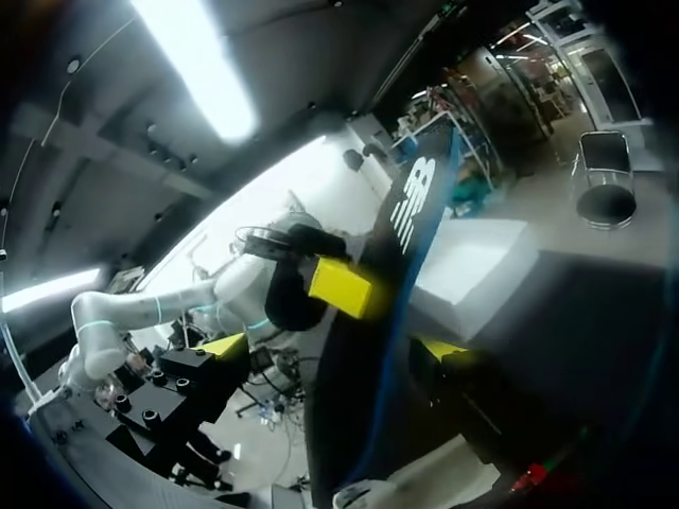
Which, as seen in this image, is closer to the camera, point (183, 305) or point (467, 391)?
point (467, 391)

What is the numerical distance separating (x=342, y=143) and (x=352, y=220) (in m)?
1.721

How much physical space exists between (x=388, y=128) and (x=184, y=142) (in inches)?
165.90

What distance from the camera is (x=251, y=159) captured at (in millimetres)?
4124

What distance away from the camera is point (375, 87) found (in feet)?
11.783

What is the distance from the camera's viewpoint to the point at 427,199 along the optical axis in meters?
0.095

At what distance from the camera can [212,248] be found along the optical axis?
205.5 centimetres

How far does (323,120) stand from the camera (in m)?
4.256

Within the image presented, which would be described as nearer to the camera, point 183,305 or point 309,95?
point 183,305

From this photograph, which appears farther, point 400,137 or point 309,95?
point 400,137

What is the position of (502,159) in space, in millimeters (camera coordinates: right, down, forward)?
(2610, -1502, 2466)

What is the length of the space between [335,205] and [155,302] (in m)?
4.356

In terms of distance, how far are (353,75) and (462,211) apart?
305.3 centimetres

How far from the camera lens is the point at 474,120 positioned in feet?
7.311

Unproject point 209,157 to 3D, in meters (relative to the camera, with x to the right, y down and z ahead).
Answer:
(-2.280, -1.849, 3.408)

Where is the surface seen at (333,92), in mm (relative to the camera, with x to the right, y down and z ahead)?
(20, -3215, 3527)

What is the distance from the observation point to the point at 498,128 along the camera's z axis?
8.000ft

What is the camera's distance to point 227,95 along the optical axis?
135.7 centimetres

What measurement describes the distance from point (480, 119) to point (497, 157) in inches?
24.98

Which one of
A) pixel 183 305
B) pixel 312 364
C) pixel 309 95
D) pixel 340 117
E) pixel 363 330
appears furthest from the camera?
pixel 340 117

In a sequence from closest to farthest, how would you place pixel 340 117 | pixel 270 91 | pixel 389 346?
pixel 389 346 < pixel 270 91 < pixel 340 117

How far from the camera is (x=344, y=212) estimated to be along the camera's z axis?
4.658 m

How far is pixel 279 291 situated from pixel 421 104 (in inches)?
147.94
